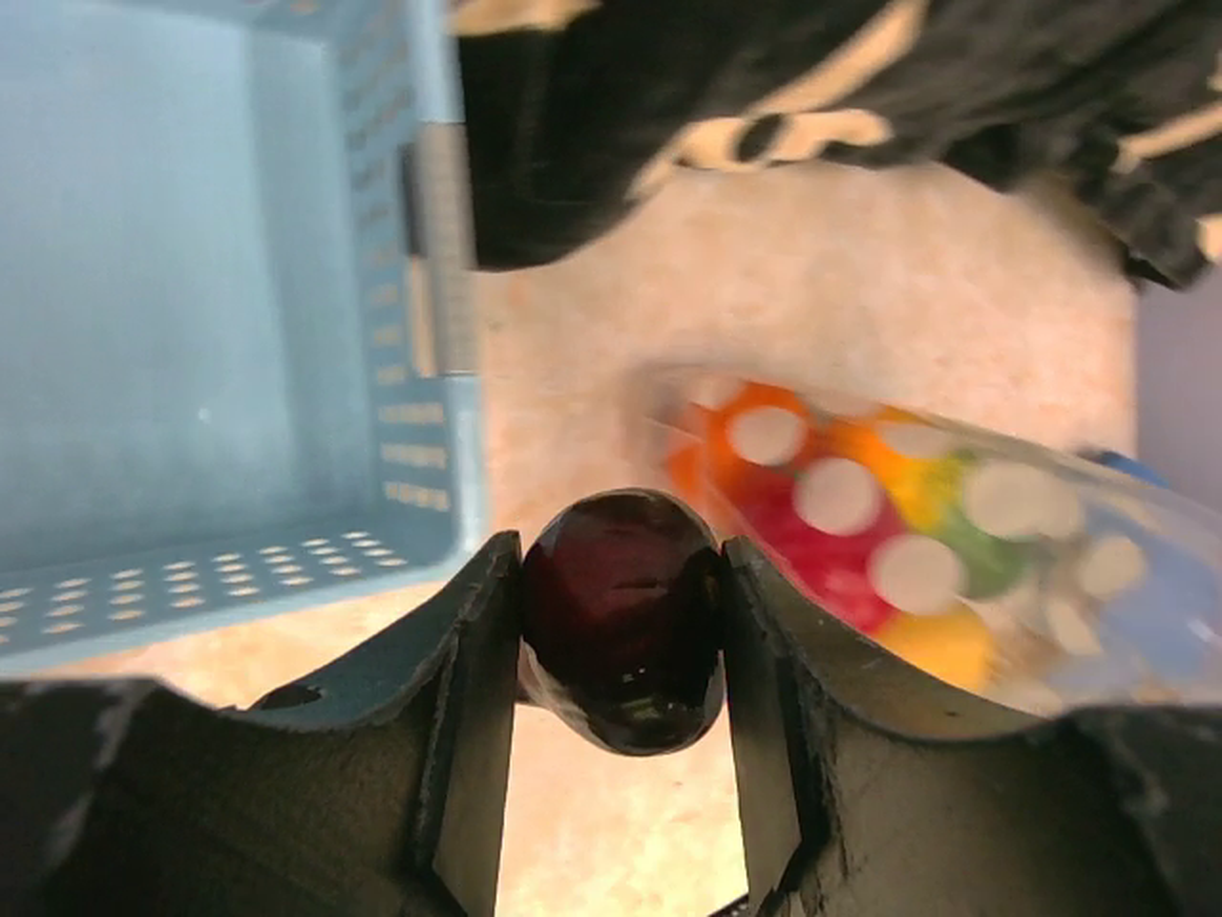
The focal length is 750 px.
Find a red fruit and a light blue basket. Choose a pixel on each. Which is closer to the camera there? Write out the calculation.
Red fruit: pixel (621, 621), depth: about 11.9 cm
Light blue basket: pixel (239, 392), depth: about 27.6 cm
Compare the depths: 11.9 < 27.6
Answer: red fruit
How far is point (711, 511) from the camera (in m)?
0.333
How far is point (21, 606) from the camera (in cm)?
21.1
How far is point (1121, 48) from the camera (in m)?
0.353
